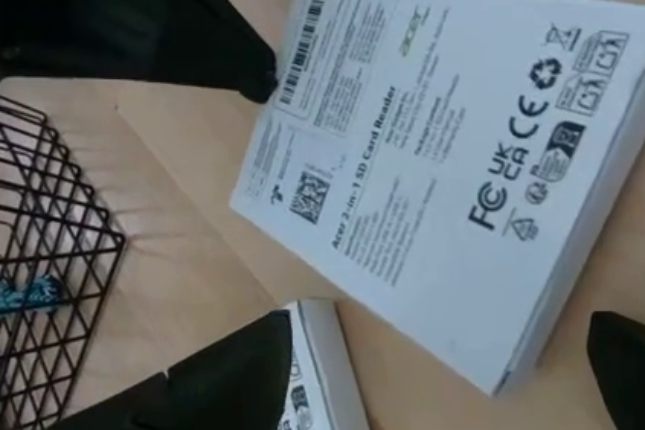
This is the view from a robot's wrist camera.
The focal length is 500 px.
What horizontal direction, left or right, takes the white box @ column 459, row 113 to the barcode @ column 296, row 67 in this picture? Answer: left
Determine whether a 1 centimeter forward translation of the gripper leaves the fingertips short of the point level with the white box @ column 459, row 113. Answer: yes
